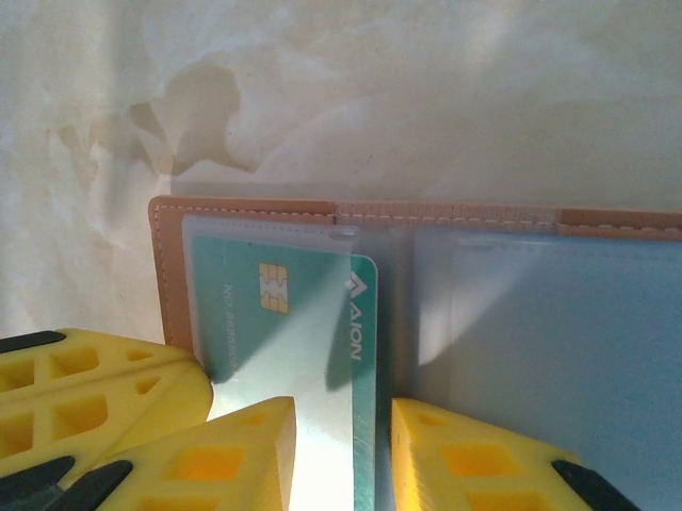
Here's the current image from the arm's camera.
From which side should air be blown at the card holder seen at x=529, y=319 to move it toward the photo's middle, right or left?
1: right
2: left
1
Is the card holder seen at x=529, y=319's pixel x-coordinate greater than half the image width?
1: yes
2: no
1
